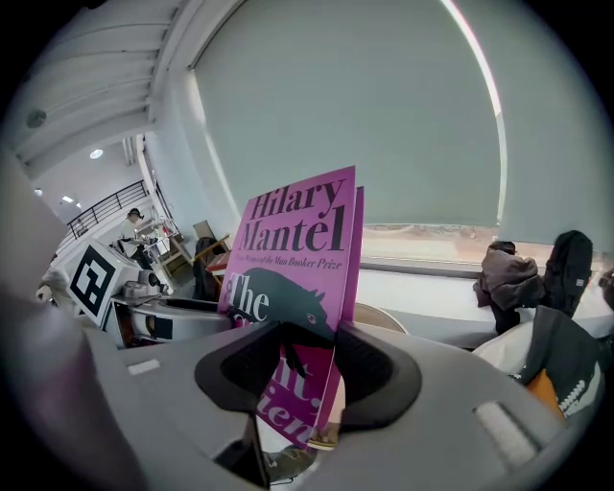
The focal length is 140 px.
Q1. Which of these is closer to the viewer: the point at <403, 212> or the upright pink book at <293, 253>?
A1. The upright pink book at <293, 253>.

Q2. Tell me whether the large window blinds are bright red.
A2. No, they're greyish.

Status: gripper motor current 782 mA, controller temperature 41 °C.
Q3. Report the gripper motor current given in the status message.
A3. The gripper motor current is 782 mA.

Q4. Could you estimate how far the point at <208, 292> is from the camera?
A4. 114.2 centimeters.

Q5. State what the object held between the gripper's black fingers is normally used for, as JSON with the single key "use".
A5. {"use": "reading"}

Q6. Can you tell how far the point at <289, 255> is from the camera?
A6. 12.0 centimeters.

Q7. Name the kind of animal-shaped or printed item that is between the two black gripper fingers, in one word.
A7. Book

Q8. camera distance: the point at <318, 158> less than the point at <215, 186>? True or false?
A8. True.

